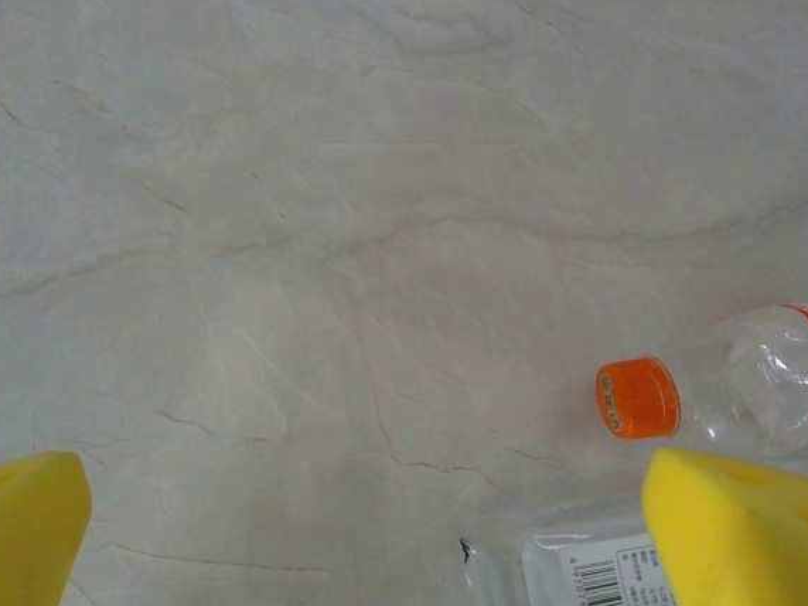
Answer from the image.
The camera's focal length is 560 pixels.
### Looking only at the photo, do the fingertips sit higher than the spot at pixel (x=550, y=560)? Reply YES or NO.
YES.

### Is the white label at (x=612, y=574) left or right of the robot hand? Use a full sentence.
Measured against the claw, the white label at (x=612, y=574) lies right.

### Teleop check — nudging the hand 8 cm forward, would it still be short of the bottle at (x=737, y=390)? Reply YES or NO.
YES

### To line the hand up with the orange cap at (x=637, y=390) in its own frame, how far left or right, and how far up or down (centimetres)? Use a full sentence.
Aligning the claw with the orange cap at (x=637, y=390) in the end effector's frame takes 10.5 cm right and 6.0 cm down.

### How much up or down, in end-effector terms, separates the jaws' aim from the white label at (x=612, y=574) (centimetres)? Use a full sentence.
The TCP, moving up or down in the tool frame to center on the white label at (x=612, y=574), needs to go 9.1 cm down.

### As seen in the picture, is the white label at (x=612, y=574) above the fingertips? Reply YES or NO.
NO.

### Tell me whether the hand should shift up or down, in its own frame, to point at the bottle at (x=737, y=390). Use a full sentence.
For pointing at the bottle at (x=737, y=390), the required vertical shift in the gripper's frame is down.

